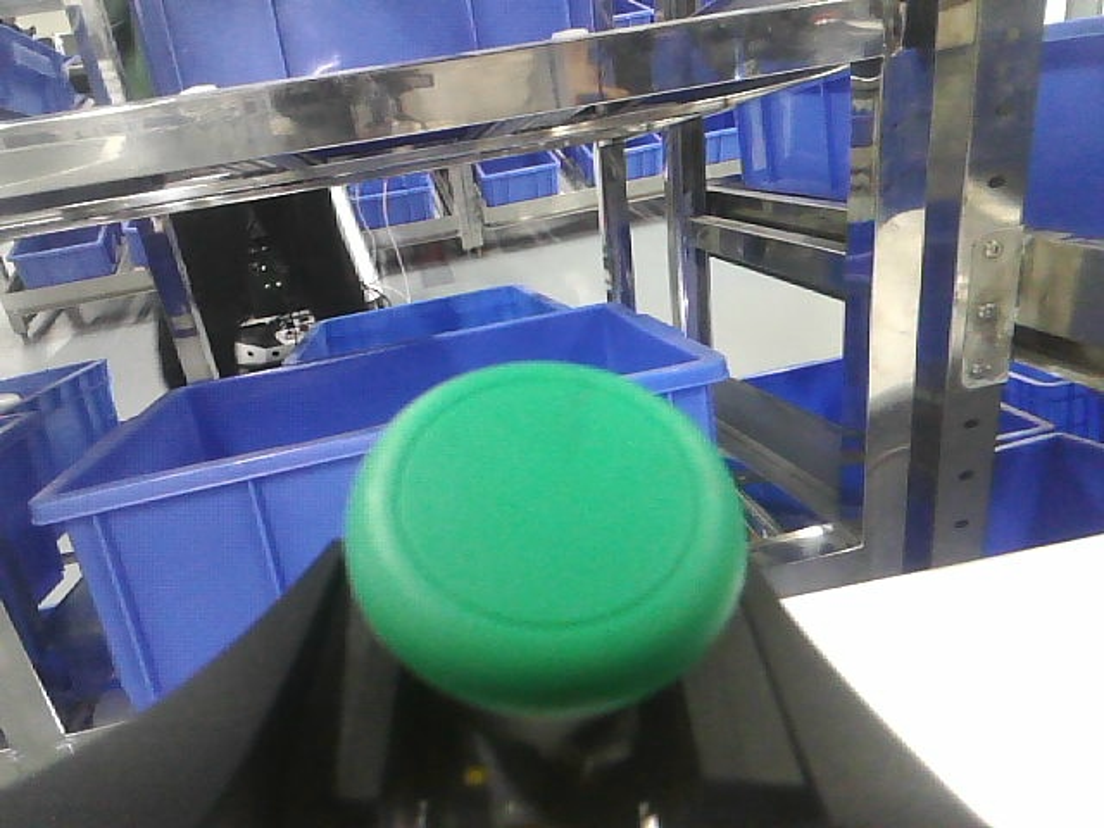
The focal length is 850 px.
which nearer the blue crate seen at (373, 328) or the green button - the green button
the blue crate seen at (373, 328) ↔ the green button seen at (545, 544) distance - 1.223 metres
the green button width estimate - 0.038 metres
